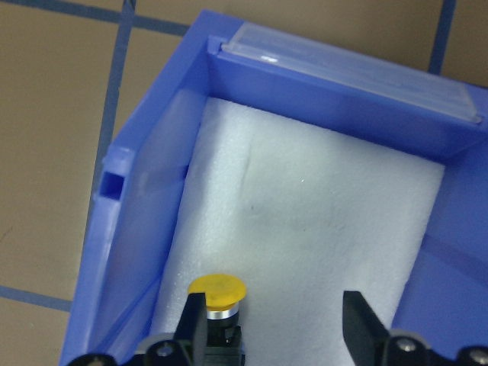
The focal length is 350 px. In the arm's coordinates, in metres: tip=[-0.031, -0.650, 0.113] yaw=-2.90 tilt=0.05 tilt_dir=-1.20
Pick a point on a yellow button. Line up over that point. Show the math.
Yellow button: pixel (224, 290)
Spot straight below the gripper: (265, 257)
Offset right in the image: about -0.028 m
Offset up in the image: about -0.016 m
Image right, in the arm's axes = (cos(yaw), sin(yaw)) = (cos(-2.90), sin(-2.90)) = (-0.971, -0.239)
Image up, in the arm's axes = (-sin(yaw), cos(yaw)) = (0.239, -0.971)
Move = offset right * image right + offset up * image up = -0.028 * (-0.971, -0.239) + (-0.016) * (0.239, -0.971) = (0.023, 0.022) m
Target = tip + move = (-0.031, -0.650) + (0.023, 0.022) = (-0.008, -0.628) m
Length of the move = sqrt(0.023^2 + 0.022^2) = 0.032 m
Lined up before the move (within 0.02 m)? 0.032 >= 0.02, so no
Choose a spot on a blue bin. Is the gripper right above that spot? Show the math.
Blue bin: pixel (410, 110)
Spot straight below the gripper: (265, 257)
Offset right in the image: about 0.086 m
Offset up in the image: about 0.096 m
Image right, in the arm's axes = (cos(yaw), sin(yaw)) = (cos(-2.90), sin(-2.90)) = (-0.971, -0.239)
Image up, in the arm's axes = (-sin(yaw), cos(yaw)) = (0.239, -0.971)
Move = offset right * image right + offset up * image up = 0.086 * (-0.971, -0.239) + 0.096 * (0.239, -0.971) = (-0.061, -0.114) m
Target = tip + move = (-0.031, -0.650) + (-0.061, -0.114) = (-0.092, -0.764) m
Length of the move = sqrt((-0.061)^2 + (-0.114)^2) = 0.129 m
Lined up (within 0.02 m)? 0.129 >= 0.02, so no
